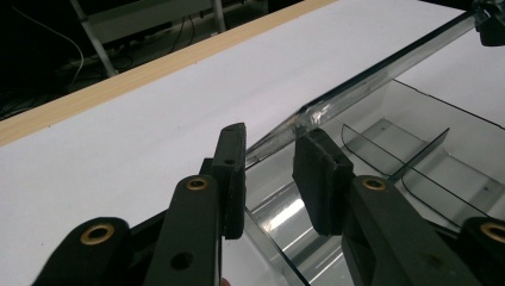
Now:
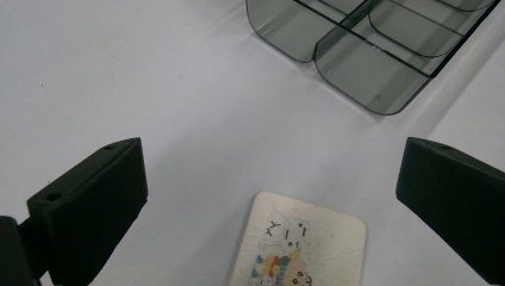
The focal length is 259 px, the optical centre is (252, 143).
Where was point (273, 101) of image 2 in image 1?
out of view
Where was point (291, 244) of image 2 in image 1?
out of view
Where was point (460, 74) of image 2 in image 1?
out of view
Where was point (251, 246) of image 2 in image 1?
out of view
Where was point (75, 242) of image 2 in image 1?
on the gripper
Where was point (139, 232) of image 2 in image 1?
out of view
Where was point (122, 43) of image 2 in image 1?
[121, 210]
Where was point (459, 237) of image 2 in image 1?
on the gripper
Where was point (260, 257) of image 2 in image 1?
out of view
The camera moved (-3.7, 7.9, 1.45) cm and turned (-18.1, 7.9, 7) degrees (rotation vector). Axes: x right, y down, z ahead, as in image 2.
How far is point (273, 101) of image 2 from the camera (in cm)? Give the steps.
In image 1: out of view, so can't triangulate
Depth ≈ 16.7 cm
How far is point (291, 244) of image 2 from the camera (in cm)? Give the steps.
In image 1: out of view, so can't triangulate
Depth ≈ 12.6 cm
